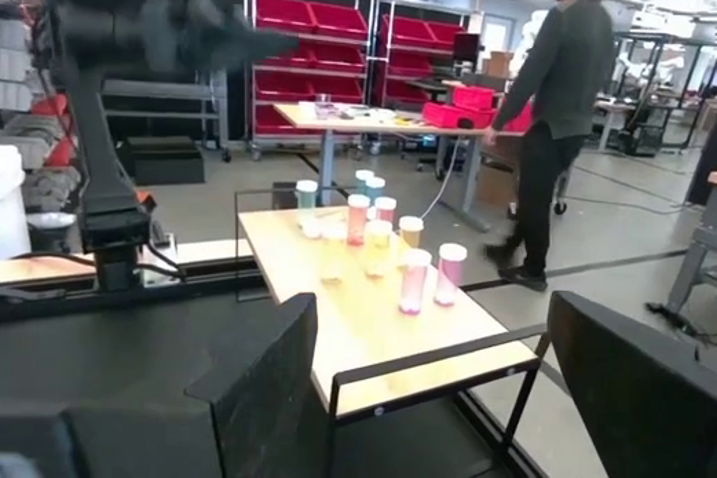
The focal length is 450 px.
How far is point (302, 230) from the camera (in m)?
0.595
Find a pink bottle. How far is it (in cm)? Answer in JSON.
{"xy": [452, 251], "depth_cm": 45.0}
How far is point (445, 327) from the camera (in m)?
0.428
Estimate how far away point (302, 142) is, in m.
4.670
